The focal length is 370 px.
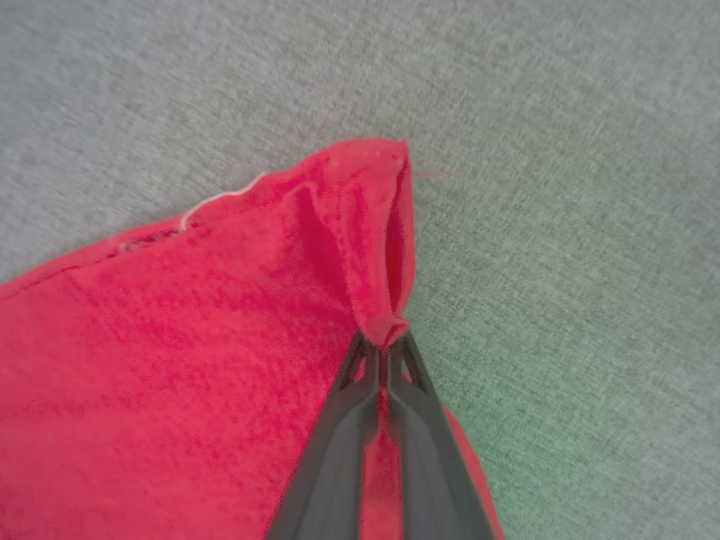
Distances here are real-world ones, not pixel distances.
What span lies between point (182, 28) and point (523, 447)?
161mm

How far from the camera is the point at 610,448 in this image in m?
0.116

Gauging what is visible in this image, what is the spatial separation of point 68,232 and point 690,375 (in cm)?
20.1

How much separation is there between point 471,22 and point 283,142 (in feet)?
0.205

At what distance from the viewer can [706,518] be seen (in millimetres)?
121

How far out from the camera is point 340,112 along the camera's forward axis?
10.4 cm

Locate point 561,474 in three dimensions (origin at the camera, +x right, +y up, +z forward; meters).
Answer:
(0.067, -0.068, 0.118)

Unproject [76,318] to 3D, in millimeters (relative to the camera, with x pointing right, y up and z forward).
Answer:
(-86, -15, 115)

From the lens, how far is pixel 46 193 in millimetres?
111

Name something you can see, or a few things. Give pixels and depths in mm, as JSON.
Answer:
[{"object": "garment", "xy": [199, 338], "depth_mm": 116}]

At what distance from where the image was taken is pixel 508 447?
11.6 centimetres

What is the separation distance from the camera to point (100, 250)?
113 mm

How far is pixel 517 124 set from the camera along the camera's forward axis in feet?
0.339

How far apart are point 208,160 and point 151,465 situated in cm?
9.7

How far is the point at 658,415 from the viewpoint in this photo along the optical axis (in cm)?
11.5
